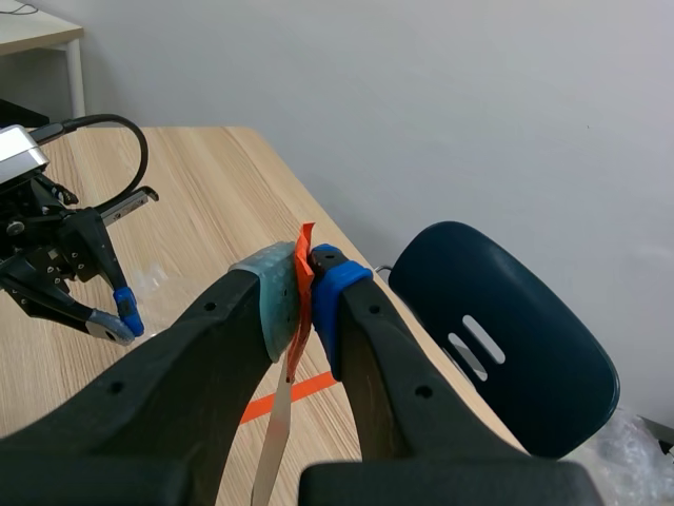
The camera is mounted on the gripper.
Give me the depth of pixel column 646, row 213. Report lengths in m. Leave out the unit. 1.09
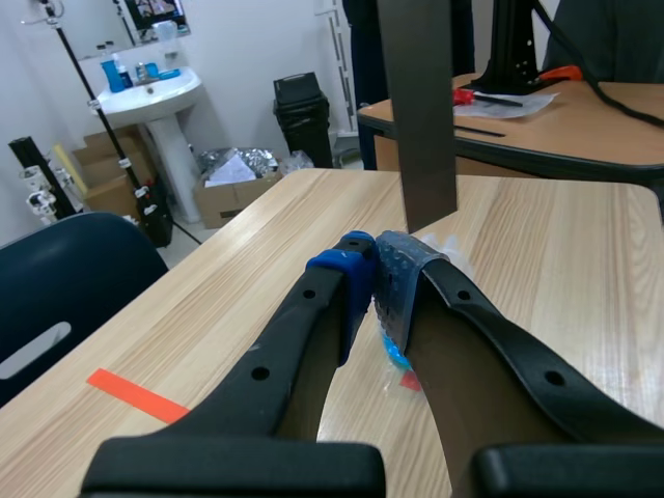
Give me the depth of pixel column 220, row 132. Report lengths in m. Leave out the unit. 2.52
